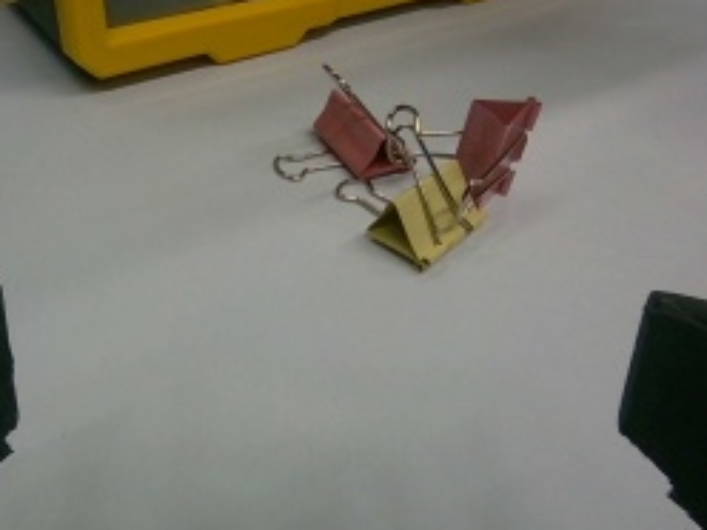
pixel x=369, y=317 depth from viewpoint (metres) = 0.210
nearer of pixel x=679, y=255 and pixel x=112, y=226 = pixel x=112, y=226
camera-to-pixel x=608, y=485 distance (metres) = 0.179
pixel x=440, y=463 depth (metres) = 0.174
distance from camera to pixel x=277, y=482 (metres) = 0.161
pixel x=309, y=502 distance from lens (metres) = 0.158
